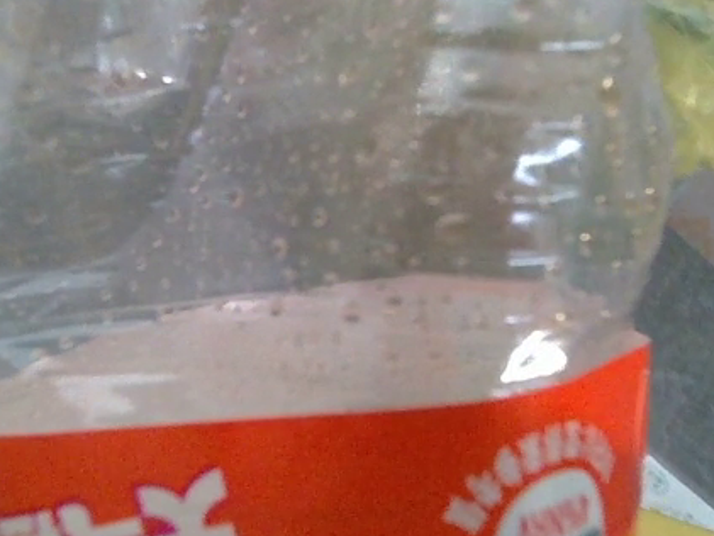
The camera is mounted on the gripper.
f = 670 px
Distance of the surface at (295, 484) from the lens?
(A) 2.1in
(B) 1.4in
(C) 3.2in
B
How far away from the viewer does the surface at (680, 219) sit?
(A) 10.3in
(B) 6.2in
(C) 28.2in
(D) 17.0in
C
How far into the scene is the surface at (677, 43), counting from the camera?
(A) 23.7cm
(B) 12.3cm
A
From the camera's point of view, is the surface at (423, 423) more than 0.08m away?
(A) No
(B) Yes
A
